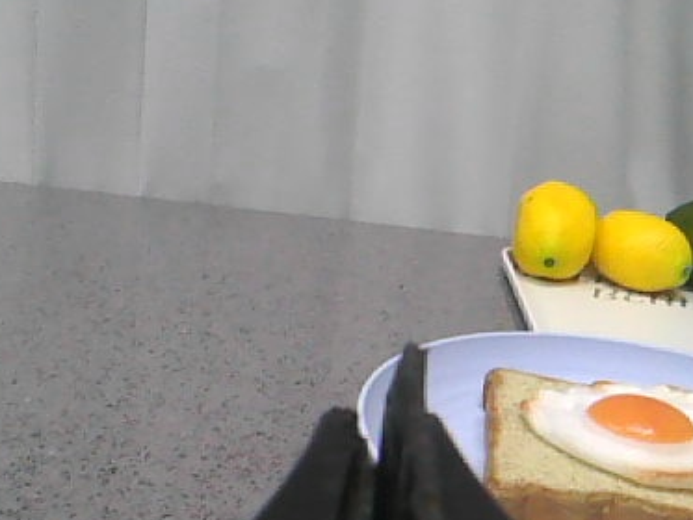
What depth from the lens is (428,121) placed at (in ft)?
2.54

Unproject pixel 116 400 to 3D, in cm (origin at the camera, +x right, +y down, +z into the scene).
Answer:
(-10.2, 6.2, 41.0)

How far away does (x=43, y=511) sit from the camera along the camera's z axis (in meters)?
0.32

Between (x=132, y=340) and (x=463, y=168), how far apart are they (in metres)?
0.39

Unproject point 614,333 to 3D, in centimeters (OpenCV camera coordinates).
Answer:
(16.7, 4.6, 56.2)

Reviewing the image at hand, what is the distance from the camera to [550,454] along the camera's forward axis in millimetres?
337

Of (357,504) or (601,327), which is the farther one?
(601,327)

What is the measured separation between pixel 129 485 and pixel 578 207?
16.25 inches

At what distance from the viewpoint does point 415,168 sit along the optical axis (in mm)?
786

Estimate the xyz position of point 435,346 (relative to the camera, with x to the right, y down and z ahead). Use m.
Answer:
(0.041, 0.040, 0.420)

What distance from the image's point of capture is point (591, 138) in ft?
2.53

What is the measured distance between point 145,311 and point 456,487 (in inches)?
17.60

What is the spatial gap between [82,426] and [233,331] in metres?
0.14

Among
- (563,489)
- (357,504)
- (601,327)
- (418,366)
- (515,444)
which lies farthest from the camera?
(601,327)

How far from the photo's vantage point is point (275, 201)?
800 millimetres

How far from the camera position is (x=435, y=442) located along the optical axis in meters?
0.11

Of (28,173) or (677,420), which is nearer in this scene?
(677,420)

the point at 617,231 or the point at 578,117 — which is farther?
the point at 578,117

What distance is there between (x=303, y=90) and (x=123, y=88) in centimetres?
15.0

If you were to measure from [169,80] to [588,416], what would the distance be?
20.88 inches

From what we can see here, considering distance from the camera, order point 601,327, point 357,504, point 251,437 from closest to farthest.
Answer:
point 357,504 < point 251,437 < point 601,327

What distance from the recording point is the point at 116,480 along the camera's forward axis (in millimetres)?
345

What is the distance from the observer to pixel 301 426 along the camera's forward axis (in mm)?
402
